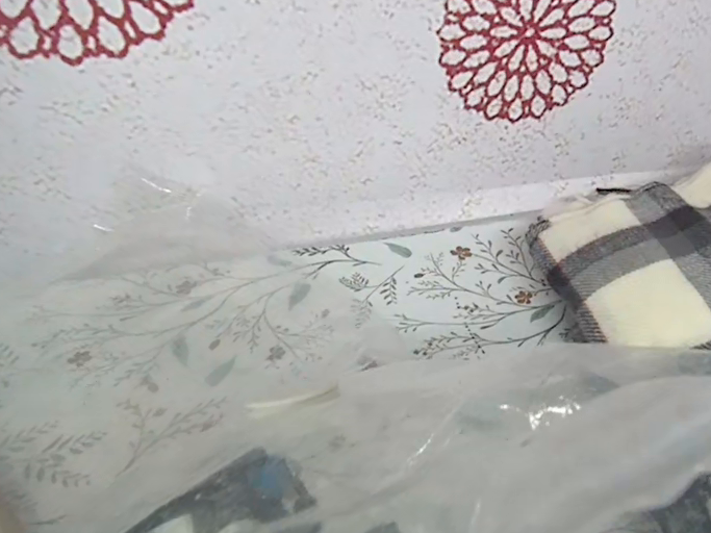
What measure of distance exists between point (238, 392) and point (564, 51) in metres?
0.385

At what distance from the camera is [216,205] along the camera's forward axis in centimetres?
65.0

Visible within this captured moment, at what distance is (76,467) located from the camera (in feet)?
1.662

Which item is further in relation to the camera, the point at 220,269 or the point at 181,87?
the point at 220,269

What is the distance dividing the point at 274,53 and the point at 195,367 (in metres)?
0.235

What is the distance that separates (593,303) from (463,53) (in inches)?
9.37

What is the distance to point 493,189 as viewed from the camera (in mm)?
684

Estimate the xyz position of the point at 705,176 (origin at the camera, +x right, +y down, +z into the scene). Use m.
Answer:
(0.310, -0.074, 0.569)

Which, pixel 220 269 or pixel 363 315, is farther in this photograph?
pixel 220 269

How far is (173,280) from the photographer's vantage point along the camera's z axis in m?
0.630

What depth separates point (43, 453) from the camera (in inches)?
20.42

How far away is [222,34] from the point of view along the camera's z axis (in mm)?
563

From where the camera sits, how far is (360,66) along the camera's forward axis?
23.33 inches

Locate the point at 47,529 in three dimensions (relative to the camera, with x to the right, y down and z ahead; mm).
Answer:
(-171, 141, 471)

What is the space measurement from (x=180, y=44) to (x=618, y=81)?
15.23 inches

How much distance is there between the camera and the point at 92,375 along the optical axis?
1.853 ft

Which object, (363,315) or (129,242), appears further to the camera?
(129,242)
